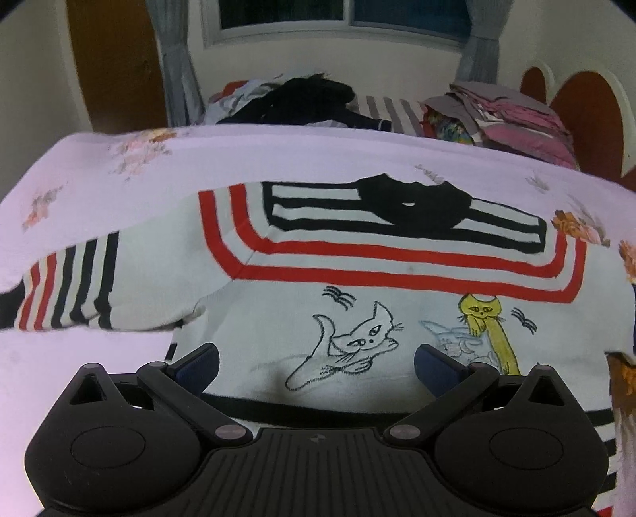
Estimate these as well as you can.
Of the point at (291, 352) and the point at (353, 50), the one with the larger depth is the point at (353, 50).
The point at (329, 57) has a depth from the camera of 1436 mm.
In terms of distance to the camera, between the point at (284, 407) and the point at (100, 84) the larger belongs to the point at (100, 84).
The scene depth at the point at (190, 287) is 271 mm.
Relative to the camera, the point at (106, 313) sits at a depth of 243 mm.
